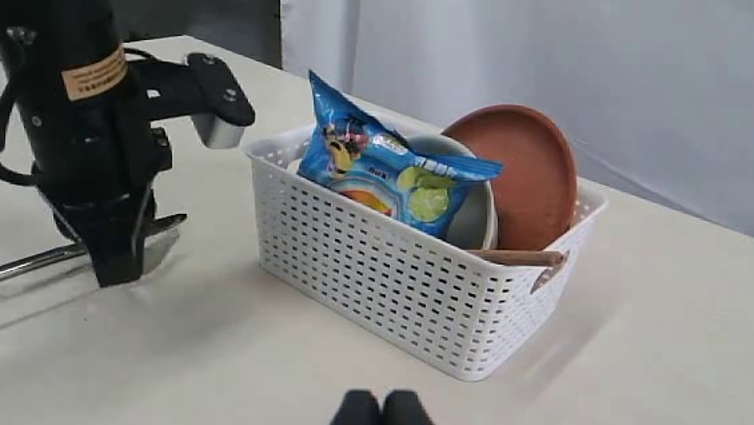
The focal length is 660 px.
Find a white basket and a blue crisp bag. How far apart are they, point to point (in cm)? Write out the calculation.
White basket: pixel (454, 309), depth ≈ 38.2 cm
Blue crisp bag: pixel (356, 158), depth ≈ 40.0 cm
Difference in the image plane ≈ 10.7 cm
Depth difference = 40.0 - 38.2 = 1.8 cm
Straight-line distance = √(difference in the image plane² + depth difference²) = √(10.7² + 1.8²) = 10.9 cm
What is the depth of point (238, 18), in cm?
214.9
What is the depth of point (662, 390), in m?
0.423
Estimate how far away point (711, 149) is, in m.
0.842
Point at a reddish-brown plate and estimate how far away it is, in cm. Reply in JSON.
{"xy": [534, 189], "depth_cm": 43.6}
